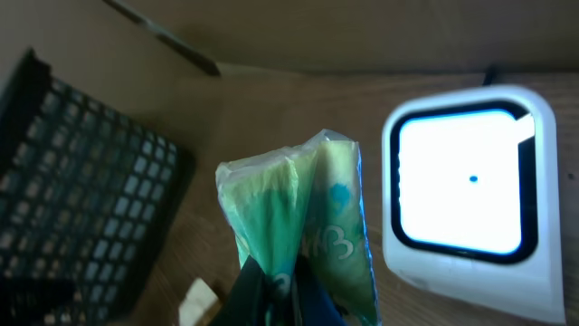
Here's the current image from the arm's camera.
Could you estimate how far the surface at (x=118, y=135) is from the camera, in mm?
Roughly 455mm from the viewpoint.
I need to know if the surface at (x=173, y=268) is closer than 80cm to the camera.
Yes.
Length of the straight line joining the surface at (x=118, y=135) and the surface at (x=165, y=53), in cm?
Straight line: 50.1cm.
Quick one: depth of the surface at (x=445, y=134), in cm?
Around 17.0cm.
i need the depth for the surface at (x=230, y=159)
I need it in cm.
I'd say 48.5cm.
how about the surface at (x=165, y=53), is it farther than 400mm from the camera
Yes.
